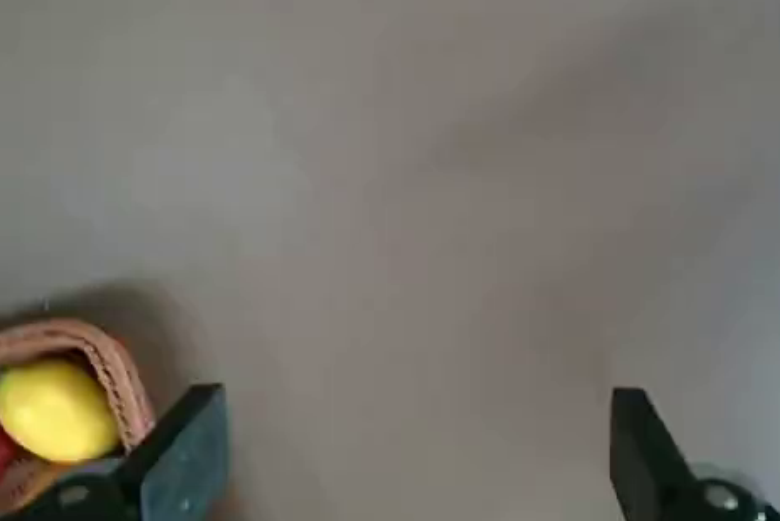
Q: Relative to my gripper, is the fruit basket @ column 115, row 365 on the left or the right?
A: left
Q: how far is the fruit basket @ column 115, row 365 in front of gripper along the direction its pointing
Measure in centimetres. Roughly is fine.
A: 27 centimetres
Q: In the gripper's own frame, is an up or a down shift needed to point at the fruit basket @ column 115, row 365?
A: down
